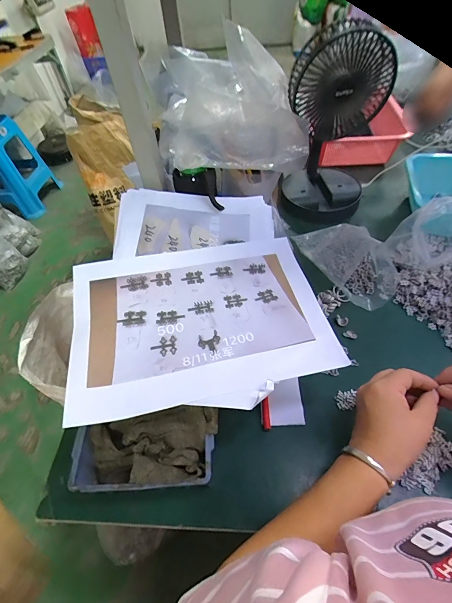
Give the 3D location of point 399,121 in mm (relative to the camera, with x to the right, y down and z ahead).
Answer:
(381, -394, 692)

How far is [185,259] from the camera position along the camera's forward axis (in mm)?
435

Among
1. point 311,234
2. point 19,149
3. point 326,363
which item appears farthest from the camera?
point 19,149

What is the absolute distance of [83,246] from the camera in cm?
183.6

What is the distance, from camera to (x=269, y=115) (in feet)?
1.647

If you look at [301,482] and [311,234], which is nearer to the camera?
[301,482]

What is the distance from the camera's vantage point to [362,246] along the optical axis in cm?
53.9

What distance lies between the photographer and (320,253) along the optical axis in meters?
0.554

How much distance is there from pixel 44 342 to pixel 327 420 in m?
0.583

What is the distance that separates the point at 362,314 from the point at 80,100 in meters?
1.664

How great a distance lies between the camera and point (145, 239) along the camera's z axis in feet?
1.473

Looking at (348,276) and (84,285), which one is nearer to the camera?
(84,285)

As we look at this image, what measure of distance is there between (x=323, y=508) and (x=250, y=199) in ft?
1.310

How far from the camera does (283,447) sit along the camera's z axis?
381 mm

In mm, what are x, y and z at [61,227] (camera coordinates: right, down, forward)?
(-920, -413, 1765)

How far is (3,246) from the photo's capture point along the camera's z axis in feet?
5.202

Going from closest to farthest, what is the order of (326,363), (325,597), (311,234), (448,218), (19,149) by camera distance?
1. (325,597)
2. (326,363)
3. (448,218)
4. (311,234)
5. (19,149)

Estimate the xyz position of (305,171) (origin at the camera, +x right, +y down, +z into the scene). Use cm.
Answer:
(16.3, -26.6, 64.7)

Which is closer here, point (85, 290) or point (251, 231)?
point (85, 290)

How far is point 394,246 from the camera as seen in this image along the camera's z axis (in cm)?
51.6

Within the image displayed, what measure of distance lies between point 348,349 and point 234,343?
0.609 ft

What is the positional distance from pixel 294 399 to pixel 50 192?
7.656 feet

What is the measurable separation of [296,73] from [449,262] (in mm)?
385
